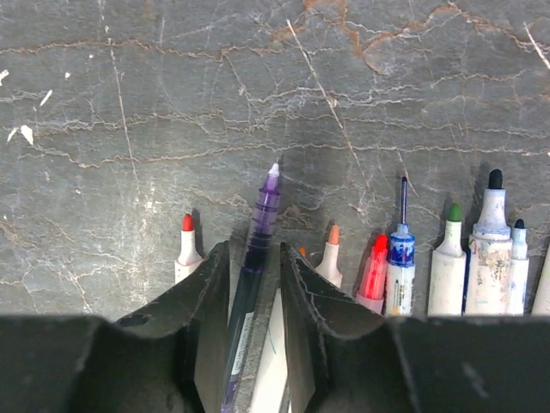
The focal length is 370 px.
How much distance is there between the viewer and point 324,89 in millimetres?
147

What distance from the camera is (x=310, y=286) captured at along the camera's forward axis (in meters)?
0.098

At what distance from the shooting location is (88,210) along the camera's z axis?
0.156 m

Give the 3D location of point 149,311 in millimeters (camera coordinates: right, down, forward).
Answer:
(-27, 23, 80)

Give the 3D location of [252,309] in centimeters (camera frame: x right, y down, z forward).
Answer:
(-1.0, 4.5, 16.1)

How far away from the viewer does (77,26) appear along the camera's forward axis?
143mm

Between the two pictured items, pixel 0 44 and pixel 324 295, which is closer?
pixel 324 295

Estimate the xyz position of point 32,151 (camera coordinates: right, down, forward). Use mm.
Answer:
(-103, -23, 152)

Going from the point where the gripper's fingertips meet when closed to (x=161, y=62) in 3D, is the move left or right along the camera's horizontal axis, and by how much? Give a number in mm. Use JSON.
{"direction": "left", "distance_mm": 37}

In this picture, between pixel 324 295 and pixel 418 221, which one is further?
pixel 418 221

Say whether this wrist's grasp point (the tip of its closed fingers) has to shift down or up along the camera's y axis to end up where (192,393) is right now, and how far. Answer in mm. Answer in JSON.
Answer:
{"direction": "down", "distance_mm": 21}

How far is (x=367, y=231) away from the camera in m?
0.157

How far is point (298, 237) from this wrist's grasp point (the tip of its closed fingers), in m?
0.020

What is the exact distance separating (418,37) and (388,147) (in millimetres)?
43

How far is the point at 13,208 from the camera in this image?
156 millimetres

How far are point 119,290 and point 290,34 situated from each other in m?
0.129

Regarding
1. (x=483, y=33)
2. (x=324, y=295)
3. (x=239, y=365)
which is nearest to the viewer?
(x=324, y=295)

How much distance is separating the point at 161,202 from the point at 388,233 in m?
0.096

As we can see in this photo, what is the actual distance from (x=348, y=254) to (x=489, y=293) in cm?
5.5

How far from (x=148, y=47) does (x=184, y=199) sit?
0.062m

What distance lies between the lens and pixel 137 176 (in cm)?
15.3

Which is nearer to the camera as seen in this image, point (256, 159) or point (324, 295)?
point (324, 295)

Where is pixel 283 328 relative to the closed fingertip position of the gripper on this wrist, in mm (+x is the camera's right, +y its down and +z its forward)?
(11, 37, 15)

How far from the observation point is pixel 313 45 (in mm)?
144

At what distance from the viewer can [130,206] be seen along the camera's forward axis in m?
0.156

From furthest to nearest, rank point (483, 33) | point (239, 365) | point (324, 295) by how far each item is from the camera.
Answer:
point (239, 365) → point (483, 33) → point (324, 295)

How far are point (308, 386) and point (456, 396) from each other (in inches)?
2.30
